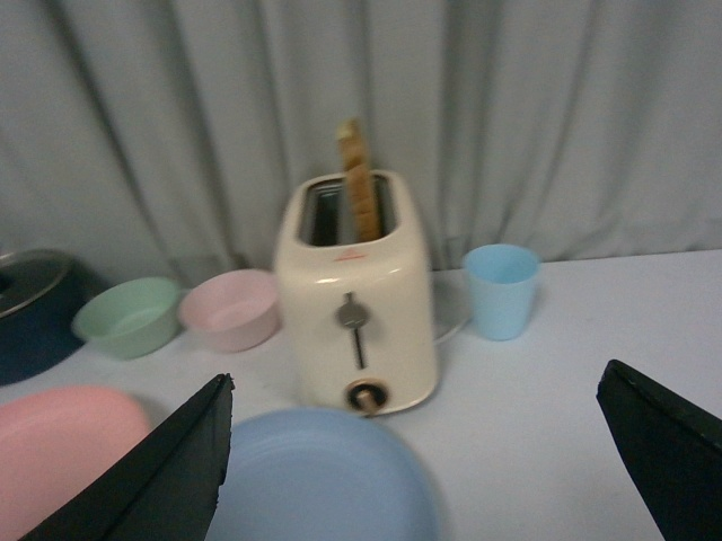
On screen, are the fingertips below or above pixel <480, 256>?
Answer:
below
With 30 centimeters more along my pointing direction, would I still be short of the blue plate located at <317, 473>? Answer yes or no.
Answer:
no
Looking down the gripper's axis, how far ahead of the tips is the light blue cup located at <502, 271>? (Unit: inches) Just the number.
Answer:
13.7
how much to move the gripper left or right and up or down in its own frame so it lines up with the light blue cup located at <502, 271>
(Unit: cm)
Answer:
14.3 to the right, then 16.8 down
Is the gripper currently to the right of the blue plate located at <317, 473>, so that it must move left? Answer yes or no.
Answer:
yes
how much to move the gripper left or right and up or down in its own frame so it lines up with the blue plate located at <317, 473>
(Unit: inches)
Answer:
1.8 to the left, then 10.1 down
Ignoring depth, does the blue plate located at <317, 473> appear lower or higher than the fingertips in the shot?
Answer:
lower
